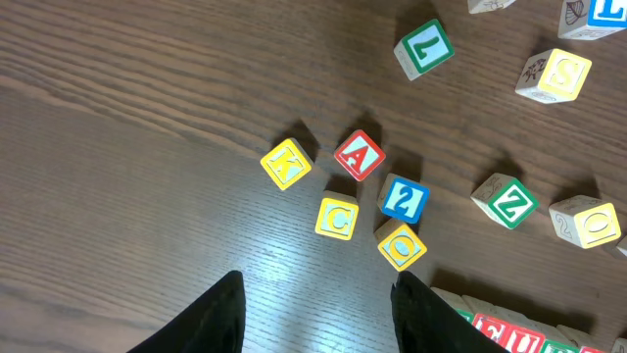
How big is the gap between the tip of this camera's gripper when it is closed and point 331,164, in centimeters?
18.7

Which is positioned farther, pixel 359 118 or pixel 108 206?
pixel 108 206

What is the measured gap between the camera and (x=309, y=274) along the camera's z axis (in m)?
0.291

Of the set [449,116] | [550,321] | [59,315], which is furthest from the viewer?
[59,315]

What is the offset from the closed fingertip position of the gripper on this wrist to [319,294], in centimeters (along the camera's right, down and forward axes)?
(0.5, 7.5, 19.8)

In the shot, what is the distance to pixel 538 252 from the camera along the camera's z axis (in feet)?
0.914

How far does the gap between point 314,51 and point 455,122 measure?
0.131 meters

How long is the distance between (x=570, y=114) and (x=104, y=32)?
15.71 inches

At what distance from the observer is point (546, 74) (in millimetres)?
229

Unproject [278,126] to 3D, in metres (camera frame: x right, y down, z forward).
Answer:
(-0.032, -0.043, 0.274)

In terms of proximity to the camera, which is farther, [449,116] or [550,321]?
[550,321]

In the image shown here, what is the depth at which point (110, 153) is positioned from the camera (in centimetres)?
28.4

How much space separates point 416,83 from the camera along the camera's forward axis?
0.264m

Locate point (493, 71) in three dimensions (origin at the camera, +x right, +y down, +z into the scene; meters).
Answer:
(0.146, -0.087, 0.259)

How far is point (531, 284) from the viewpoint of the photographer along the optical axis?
0.928ft

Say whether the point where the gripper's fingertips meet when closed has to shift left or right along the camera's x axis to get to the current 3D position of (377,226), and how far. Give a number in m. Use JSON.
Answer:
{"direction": "right", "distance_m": 0.056}

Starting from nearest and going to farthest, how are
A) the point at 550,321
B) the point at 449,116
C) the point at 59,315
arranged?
the point at 449,116, the point at 550,321, the point at 59,315

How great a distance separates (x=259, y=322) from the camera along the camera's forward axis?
11.84 inches

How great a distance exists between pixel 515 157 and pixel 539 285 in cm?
11.9

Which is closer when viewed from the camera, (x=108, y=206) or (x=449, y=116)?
(x=449, y=116)

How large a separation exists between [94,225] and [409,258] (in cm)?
28.5

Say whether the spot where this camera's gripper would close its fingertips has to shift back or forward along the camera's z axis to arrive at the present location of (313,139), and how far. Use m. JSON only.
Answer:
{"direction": "forward", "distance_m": 0.179}

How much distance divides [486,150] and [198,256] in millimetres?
272

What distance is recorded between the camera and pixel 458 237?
280mm

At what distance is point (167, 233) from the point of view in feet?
0.960

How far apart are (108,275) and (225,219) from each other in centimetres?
13.0

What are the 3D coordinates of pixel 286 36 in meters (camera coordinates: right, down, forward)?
(-0.024, -0.116, 0.263)
